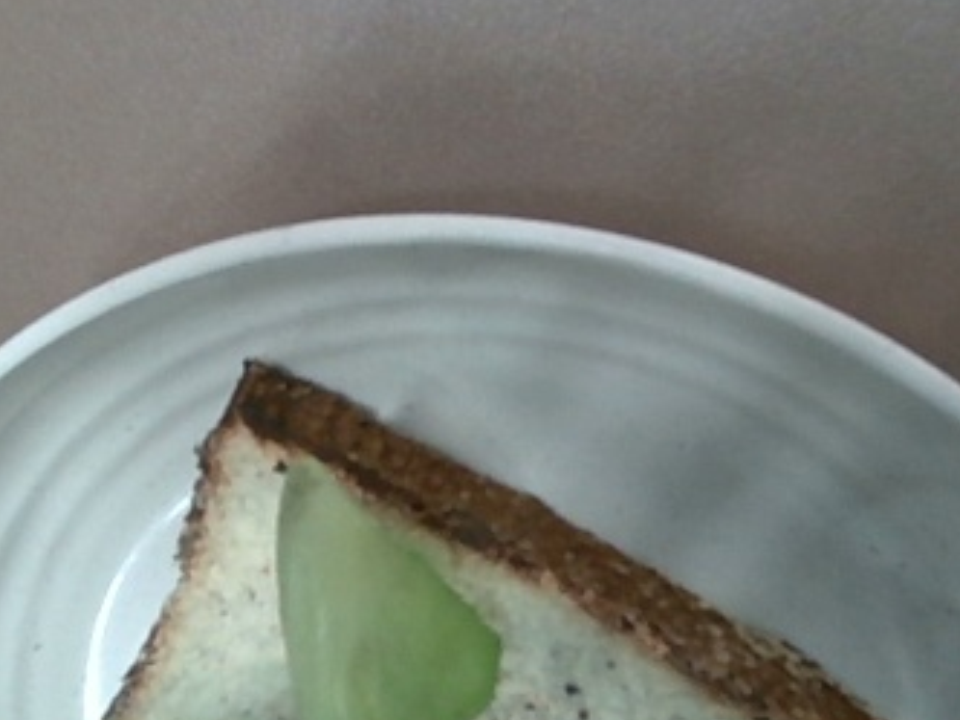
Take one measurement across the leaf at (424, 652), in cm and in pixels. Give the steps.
True span: about 2.5 cm
Endpoints: (289, 671), (498, 643)
Span in pixels = sqrt((498 - 289)^2 + (671 - 643)^2) = 211 px
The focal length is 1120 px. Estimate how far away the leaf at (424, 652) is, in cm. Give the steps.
Distance = focal length * true span / span in pixels = 1120 * 2.5 / 211 = 13.3 cm
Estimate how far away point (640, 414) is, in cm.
14.4
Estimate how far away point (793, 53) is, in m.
0.135
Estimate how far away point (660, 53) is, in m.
0.138
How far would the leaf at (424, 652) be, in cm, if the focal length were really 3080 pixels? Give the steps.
Distance = focal length * true span / span in pixels = 3080 * 2.5 / 211 = 36.5 cm
